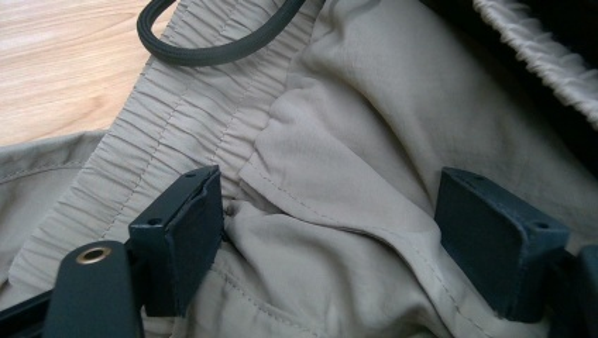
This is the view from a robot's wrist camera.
Q1. Judge whether the ruler at pixel (313, 122) lies more than 4.4 centimeters away from the camera. Format: JSON
A1. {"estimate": null}

Q2. Judge whether the dark drawstring at pixel (215, 54) lies more than 5 centimeters away from the camera. Format: JSON
A2. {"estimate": true}

